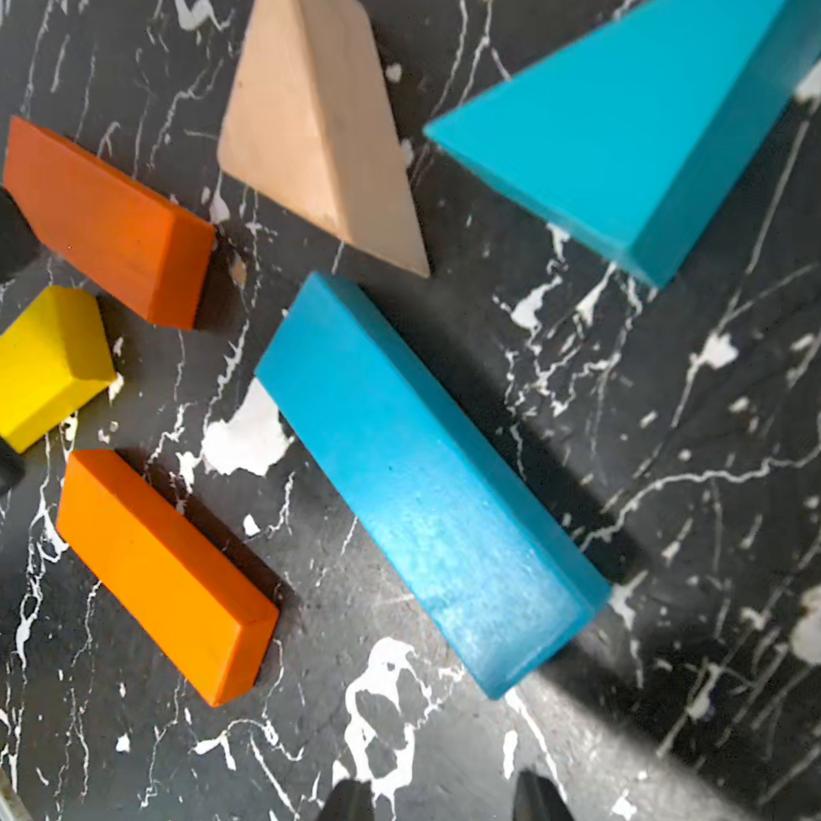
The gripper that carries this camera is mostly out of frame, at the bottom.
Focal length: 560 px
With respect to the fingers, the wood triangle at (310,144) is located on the left.
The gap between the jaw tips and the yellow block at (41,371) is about 18 cm.
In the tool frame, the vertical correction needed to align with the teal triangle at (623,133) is 9 cm up.
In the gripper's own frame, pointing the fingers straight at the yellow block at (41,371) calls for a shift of 13 cm left and 4 cm up.
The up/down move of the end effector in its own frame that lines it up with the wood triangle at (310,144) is 9 cm up.
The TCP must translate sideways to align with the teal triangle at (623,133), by 2 cm right.
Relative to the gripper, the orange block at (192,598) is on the left.
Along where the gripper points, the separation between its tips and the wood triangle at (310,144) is 5 cm.
